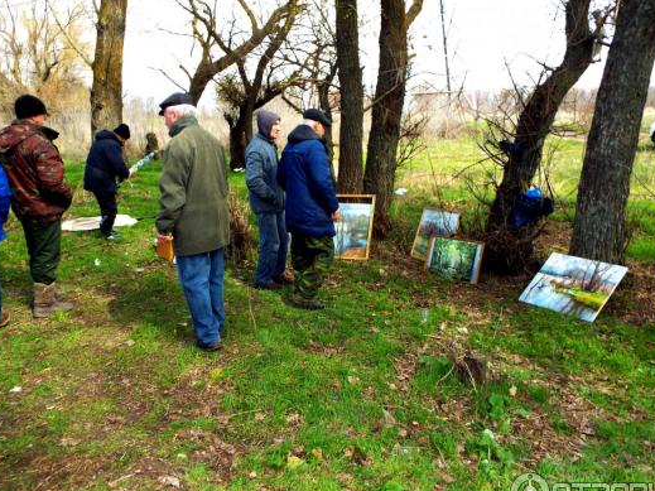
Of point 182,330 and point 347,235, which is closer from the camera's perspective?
point 182,330

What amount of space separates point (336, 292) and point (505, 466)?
301 centimetres

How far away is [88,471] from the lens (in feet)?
9.83

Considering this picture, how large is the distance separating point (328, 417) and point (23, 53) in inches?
1179

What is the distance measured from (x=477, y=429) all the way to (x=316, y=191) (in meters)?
2.60

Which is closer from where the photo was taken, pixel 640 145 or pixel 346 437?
pixel 346 437

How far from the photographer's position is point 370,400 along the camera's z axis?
3.79 meters

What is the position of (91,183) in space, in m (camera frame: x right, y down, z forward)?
(-3.53, -0.93, 7.34)

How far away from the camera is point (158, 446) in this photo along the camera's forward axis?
3241 millimetres

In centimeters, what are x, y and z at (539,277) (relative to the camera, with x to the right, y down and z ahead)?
(247, 37, 580)

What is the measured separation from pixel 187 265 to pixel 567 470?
122 inches

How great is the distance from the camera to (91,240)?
752cm

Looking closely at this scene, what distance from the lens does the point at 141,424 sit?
3.44 m

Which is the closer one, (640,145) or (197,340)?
(197,340)

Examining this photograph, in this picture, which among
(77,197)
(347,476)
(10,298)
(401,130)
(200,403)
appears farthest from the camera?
(77,197)

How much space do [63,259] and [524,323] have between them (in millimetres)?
5918

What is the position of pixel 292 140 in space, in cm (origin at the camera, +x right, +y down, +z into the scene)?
(-36, -107, 504)

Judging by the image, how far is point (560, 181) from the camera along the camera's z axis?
35.9 ft

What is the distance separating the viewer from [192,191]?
3886 mm

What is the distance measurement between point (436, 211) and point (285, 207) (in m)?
2.98

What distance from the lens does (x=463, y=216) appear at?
8154mm

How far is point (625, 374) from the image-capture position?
4.33 metres

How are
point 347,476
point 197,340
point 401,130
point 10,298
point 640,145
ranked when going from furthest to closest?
1. point 640,145
2. point 401,130
3. point 10,298
4. point 197,340
5. point 347,476
